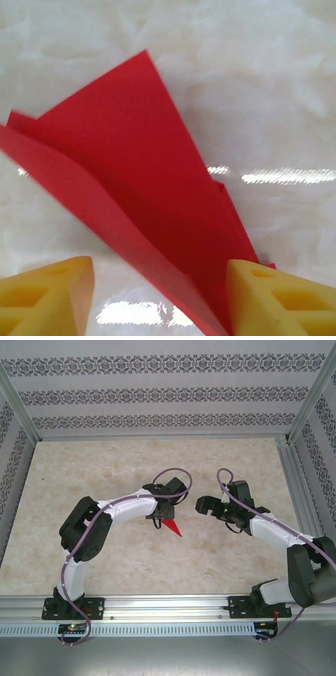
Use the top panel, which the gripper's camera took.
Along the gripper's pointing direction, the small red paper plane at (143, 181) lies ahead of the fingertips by 31 mm.
